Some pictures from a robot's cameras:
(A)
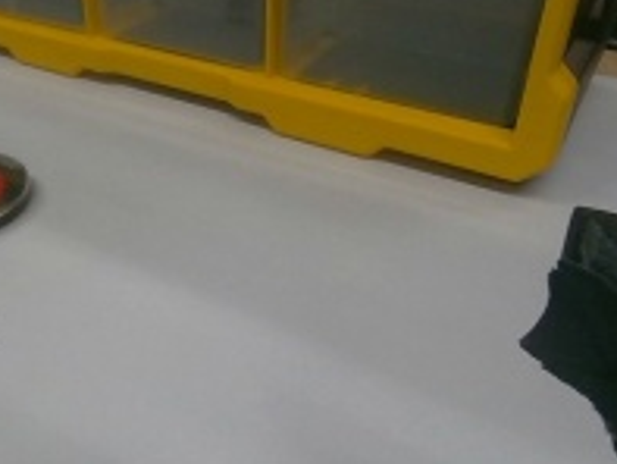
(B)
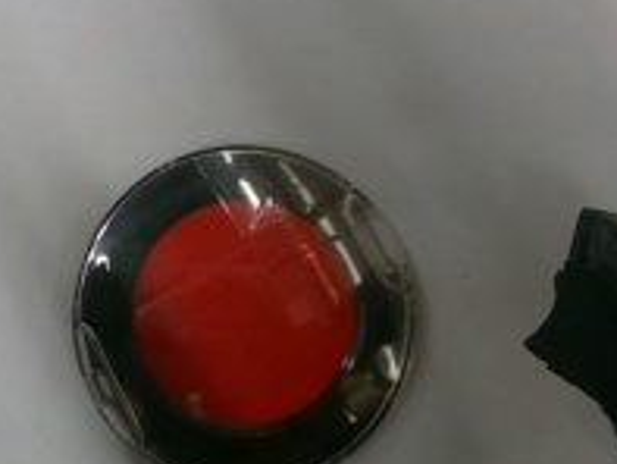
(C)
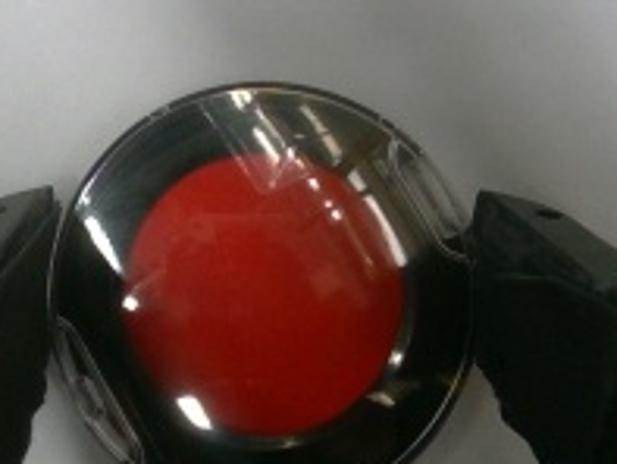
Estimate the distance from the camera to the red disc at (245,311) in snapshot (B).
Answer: 4.9 inches
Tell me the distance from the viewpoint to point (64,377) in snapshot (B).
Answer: 4.9 inches
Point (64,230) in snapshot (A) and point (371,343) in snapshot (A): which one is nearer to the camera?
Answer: Point (371,343) in snapshot (A)
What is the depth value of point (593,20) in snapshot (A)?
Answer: 12.3 inches
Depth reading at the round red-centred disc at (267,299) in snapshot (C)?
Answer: 3.3 inches
